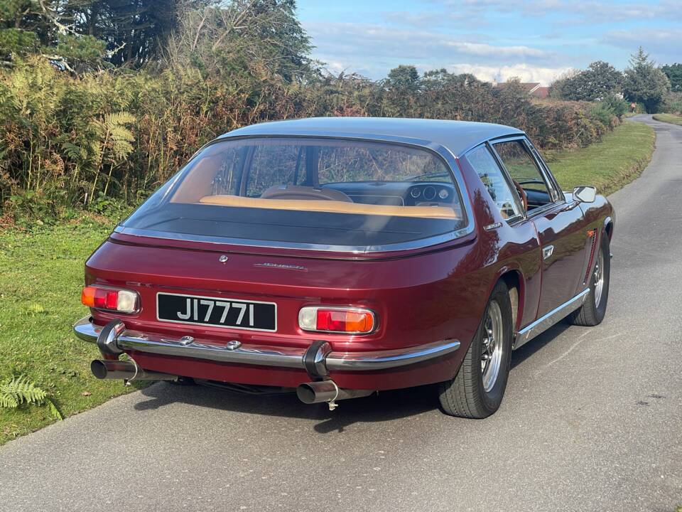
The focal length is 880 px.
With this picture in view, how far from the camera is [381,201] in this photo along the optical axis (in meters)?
4.82

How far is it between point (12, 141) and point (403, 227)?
7.32m

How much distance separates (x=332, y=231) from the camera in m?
4.41

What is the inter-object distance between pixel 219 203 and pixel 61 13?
30429mm

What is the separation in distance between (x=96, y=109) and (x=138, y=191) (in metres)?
1.28

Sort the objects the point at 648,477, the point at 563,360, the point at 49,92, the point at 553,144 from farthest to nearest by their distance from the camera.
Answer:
the point at 553,144 > the point at 49,92 > the point at 563,360 > the point at 648,477

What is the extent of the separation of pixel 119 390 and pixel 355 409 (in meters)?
1.48

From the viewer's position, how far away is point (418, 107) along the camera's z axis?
2480 cm

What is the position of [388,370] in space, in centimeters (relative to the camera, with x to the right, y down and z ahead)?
(23, 54, 416)

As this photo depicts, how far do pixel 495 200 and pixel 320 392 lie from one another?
1.78 m

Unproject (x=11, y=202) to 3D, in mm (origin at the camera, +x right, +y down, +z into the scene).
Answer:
(-3893, -634, 10438)

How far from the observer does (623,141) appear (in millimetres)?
40375

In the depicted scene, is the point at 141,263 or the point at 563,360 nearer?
the point at 141,263

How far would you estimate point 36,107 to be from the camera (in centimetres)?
1069

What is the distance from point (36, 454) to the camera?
14.1ft

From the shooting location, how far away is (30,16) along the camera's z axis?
30.0 metres

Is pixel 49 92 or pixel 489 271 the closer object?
pixel 489 271

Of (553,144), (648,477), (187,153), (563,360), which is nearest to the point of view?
(648,477)

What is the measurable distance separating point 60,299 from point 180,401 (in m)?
2.55

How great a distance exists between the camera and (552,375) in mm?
5820

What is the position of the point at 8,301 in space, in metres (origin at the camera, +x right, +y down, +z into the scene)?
(-2.65, 0.36, 7.04)

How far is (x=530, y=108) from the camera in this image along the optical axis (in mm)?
31188

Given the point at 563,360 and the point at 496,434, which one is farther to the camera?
the point at 563,360
